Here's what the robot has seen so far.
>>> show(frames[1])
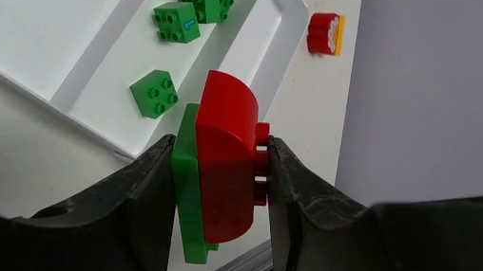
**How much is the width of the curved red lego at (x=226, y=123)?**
0.9 inches

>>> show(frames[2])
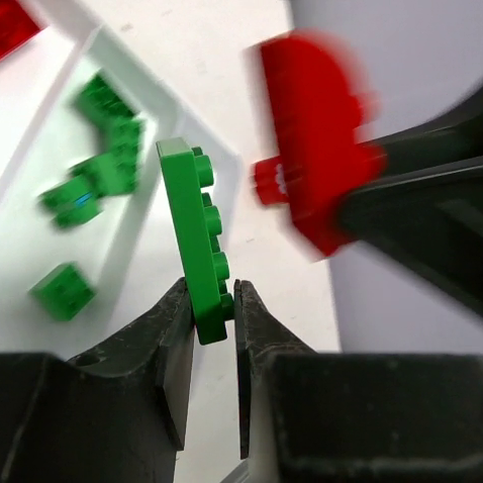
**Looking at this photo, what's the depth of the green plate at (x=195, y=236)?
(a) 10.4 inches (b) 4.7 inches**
b

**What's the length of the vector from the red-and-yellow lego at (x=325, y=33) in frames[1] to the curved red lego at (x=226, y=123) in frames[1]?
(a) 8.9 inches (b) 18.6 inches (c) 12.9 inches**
b

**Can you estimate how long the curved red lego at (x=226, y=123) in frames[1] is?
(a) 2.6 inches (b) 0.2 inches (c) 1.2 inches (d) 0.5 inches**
a

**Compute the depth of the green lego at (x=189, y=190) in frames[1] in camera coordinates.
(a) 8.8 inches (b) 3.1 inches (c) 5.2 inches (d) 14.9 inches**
c

